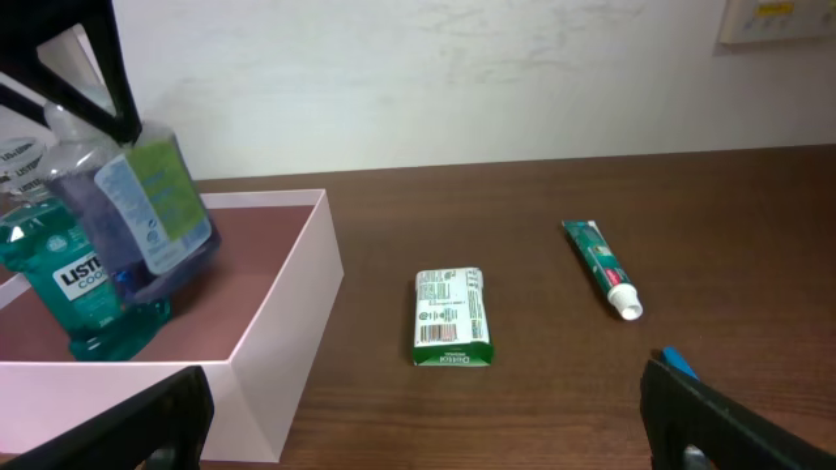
Input: Sliding the teal toothpaste tube away from the green soap packet at pixel <451, 344>? Push it right or left, as the camera sees it?
1) right
2) left
Output: 1)
Input: If the bottle at pixel <123, 187> slid sideways at a constant speed, which way, right or left, would get it out of the photo later?
1) right
2) left
Output: 1)
Input: If x were measured rightward from the left edge, which of the teal toothpaste tube and the image centre would have the higher x, the object or the centre?
1) the object
2) the centre
Output: 1)
Input: If sunlight bounced off a mirror at the green soap packet at pixel <451, 344> and landed on the bottle at pixel <123, 187>, which way in the frame would the reflected light travel, left or right?
1) right
2) left
Output: 2)
